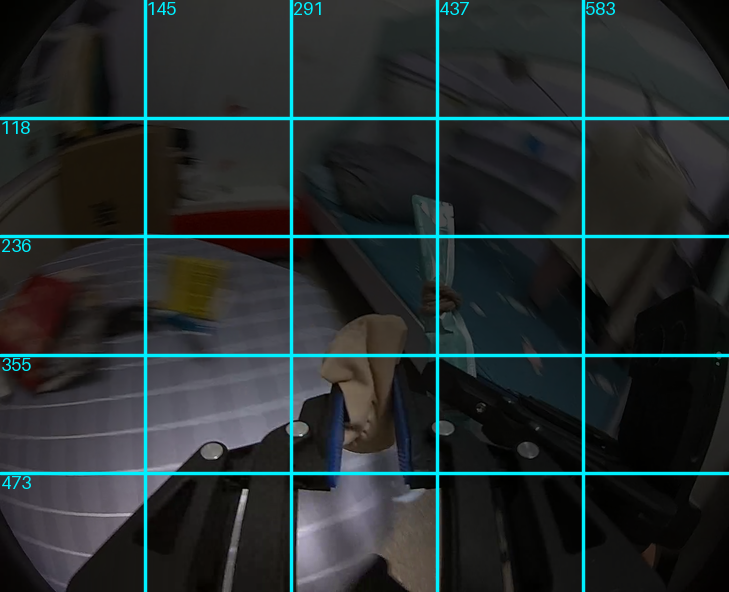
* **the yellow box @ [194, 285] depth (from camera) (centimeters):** 24.0
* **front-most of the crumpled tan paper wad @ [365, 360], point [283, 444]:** point [283, 444]
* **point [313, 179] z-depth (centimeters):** 153.7
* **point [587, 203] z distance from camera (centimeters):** 67.0
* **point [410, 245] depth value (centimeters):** 121.3
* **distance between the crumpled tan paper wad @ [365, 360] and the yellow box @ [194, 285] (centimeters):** 22.1
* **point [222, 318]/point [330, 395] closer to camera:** point [330, 395]
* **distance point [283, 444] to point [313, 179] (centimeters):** 169.0
